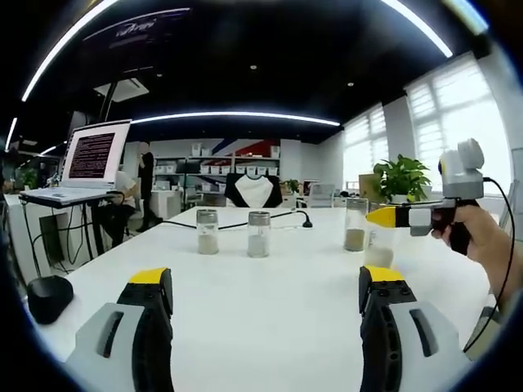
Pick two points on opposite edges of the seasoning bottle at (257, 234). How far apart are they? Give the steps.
Actual span ≈ 4.1 cm
Endpoints: (248, 234), (269, 234)
Apparent span = 269 - 248 = 21 px
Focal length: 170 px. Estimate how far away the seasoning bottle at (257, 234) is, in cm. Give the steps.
Depth = focal length × actual span / apparent span = 170 × 4.1 / 21 = 33.2 cm
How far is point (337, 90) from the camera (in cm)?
252.3
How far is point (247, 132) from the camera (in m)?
4.99
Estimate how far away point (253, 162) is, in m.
5.04
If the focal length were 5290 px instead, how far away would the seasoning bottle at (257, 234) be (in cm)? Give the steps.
Depth = focal length × actual span / apparent span = 5290 × 4.1 / 21 = 1032.8 cm
